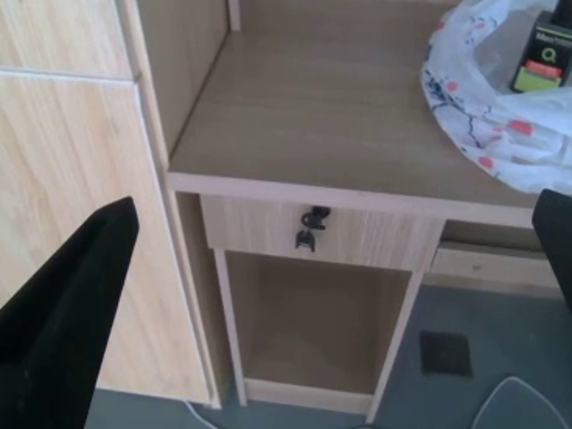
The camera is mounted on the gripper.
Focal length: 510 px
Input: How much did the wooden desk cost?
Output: I can't tell the desk's price from a photo.
Input: Give me the range from the camera to the bag near x=519, y=115. Report lengths in cm. Roughly is fine. Tell me briefly.
Output: Around 50 centimeters.
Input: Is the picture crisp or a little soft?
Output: A little soft
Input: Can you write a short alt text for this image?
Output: A gripper's black fingers frame a light wooden desk with keys hanging from its drawer and a patterned plastic bag on top.
Input: For this image, determine the depth of the spot at pixel x=193, y=38. Report lengths in cm. Roughly is fine. Tell me briefly.
Output: Close to 59 centimeters.
